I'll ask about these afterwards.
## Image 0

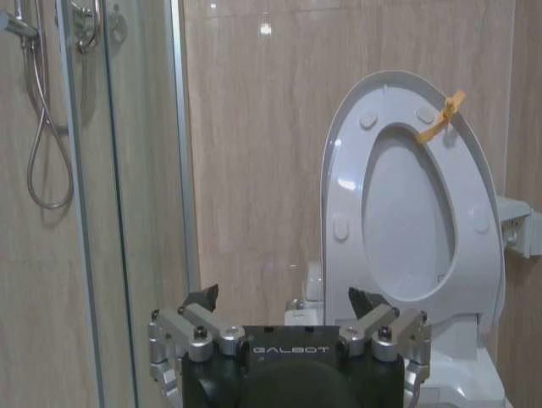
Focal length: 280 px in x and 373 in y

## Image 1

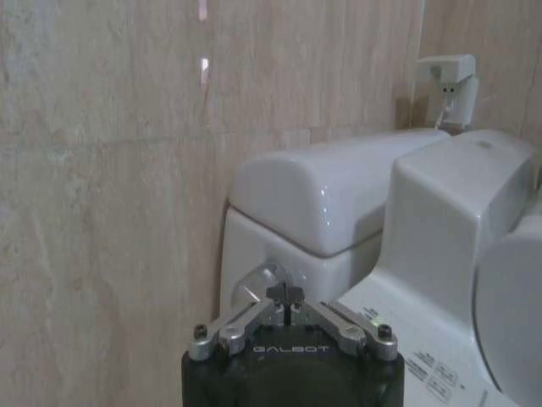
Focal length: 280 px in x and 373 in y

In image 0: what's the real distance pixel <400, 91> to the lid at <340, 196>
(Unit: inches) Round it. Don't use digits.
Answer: Ten inches
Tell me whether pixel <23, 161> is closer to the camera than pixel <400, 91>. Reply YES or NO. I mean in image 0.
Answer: NO
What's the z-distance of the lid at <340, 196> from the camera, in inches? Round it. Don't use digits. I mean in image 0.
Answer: Twenty-four inches
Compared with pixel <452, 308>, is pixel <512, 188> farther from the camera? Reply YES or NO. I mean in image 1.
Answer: YES
